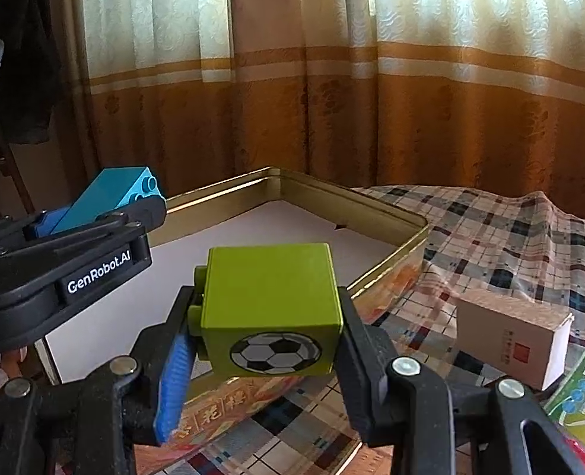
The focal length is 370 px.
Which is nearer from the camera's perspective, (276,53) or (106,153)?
(276,53)

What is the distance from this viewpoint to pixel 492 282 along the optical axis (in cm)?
29.0

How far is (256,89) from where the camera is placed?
0.73 metres

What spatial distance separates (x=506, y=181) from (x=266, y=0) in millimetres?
614

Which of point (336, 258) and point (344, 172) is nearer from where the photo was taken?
point (336, 258)

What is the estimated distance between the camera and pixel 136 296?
269 millimetres

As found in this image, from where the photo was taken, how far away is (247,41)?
0.68 m

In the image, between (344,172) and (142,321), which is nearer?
(142,321)

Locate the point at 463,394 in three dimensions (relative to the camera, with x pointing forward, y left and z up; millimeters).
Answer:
(74, -40, -37)

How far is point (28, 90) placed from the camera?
36.21 inches

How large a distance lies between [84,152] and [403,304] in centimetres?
154.4

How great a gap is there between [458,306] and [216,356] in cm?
17.5

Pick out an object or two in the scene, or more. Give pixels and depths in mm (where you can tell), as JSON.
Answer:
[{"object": "teal brick", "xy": [115, 203]}, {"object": "beige box", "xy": [512, 337], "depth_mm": 177}, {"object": "checked cloth", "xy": [554, 257], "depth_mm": 305}]

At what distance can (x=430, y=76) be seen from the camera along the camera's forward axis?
2.052ft

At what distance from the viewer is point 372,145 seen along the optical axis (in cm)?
74.1

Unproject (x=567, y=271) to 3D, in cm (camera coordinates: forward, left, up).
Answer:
(28.3, -27.1, -4.0)

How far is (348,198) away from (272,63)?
1.665 ft

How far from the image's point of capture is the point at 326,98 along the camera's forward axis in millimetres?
764
